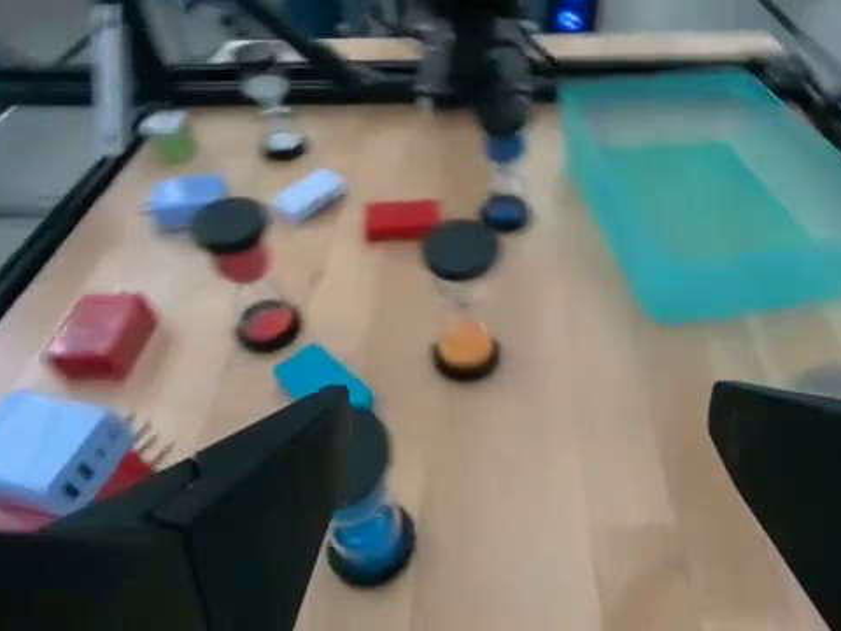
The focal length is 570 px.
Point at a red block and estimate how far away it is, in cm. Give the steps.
Position in the image: (98, 333)
Edges: (75, 380), (131, 293)
Apparent size = sqrt((131 - 75)^2 + (380 - 293)^2) = 103 px
Real size: about 6.7 cm
Depth = focal length * real size / apparent size = 570 * 6.7 / 103 = 37.1 cm
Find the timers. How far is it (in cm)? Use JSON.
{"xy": [459, 300], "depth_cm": 33.7}
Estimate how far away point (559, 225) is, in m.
0.49
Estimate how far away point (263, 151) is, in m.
0.58
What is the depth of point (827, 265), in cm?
38.4
